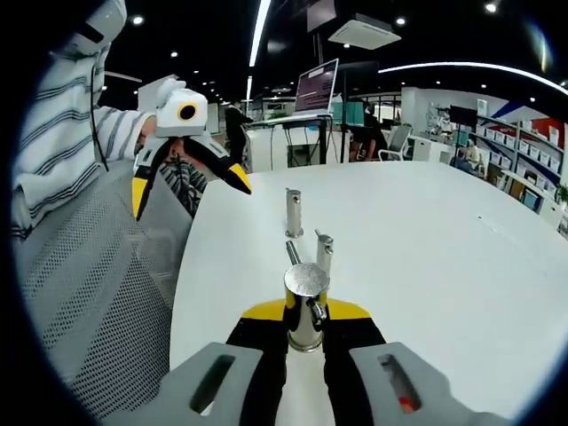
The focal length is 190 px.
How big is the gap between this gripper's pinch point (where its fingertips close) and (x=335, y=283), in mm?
73

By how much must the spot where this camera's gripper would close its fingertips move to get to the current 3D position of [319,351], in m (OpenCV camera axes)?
(0.016, 0.046, -0.003)

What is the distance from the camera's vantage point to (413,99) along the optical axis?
4.129 meters

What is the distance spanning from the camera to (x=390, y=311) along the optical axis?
0.148 meters

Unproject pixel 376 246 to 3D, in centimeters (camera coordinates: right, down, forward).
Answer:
(11.0, 3.9, 23.7)

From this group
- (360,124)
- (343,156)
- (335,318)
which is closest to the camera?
(335,318)

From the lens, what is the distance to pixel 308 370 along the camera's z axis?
4.22 inches

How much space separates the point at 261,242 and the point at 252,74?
5362 millimetres

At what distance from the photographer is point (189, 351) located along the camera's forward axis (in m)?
0.113

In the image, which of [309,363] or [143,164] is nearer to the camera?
[309,363]

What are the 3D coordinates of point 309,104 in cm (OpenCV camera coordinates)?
(6.0, -48.9, 70.6)

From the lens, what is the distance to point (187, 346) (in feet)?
0.382

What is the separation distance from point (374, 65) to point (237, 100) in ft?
15.324

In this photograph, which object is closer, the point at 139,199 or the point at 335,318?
the point at 335,318

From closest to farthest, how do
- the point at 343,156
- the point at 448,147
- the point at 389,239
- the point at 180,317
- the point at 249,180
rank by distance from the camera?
the point at 180,317, the point at 389,239, the point at 249,180, the point at 343,156, the point at 448,147

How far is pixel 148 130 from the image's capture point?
0.643 ft

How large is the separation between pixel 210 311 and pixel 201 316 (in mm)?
12

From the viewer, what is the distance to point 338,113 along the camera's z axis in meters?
1.784

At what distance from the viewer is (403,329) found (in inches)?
5.00

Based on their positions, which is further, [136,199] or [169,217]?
[169,217]

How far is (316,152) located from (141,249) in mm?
2137

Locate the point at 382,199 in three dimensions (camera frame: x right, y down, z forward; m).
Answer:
(0.185, -0.039, 0.370)

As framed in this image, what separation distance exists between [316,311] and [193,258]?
8.16 inches

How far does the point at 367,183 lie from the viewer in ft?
1.503

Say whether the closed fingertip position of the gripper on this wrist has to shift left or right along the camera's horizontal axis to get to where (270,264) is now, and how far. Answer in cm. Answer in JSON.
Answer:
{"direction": "left", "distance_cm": 3.4}

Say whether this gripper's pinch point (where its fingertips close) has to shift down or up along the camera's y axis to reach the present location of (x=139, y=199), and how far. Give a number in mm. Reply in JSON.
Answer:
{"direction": "up", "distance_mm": 81}

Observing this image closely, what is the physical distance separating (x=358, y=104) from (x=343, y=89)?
21.3 cm
